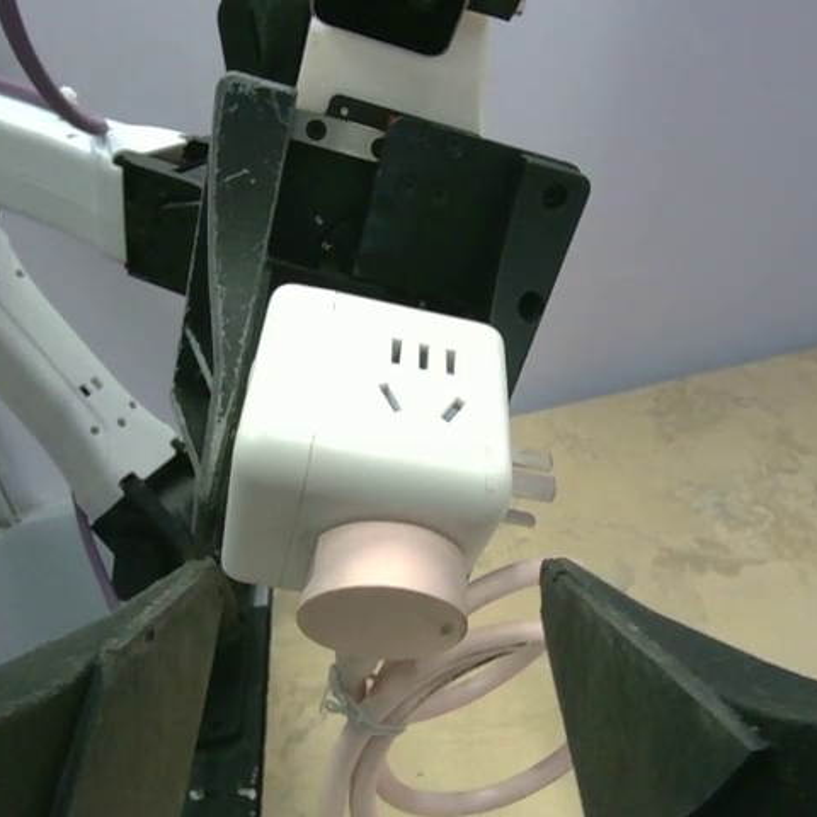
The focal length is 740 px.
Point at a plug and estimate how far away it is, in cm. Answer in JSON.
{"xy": [368, 501], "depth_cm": 14.9}
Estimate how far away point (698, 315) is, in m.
0.793
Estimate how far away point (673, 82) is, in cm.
69.6
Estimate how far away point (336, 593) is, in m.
0.146
